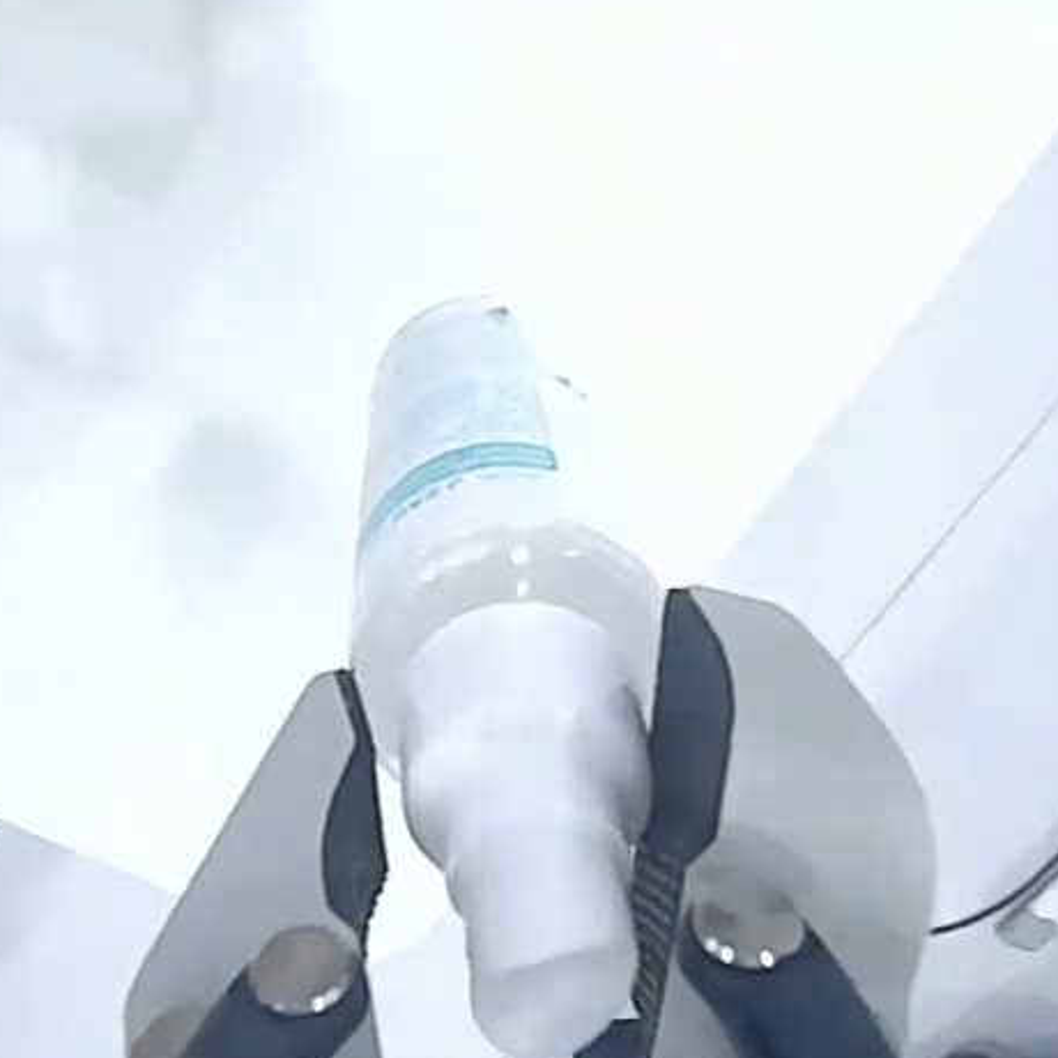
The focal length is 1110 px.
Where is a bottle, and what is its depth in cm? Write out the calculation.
Location: (504, 635)
Edge pixels: (355, 670), (646, 688)
Span in the image = sqrt((646 - 355)**2 + (688 - 670)**2) = 292 px
True span ~ 3.1 cm
Distance = focal length * true span / span in the image = 1110 * 3.1 / 292 = 11.8 cm
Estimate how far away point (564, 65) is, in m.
0.337
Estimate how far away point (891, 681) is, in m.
1.323
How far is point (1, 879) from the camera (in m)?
1.209
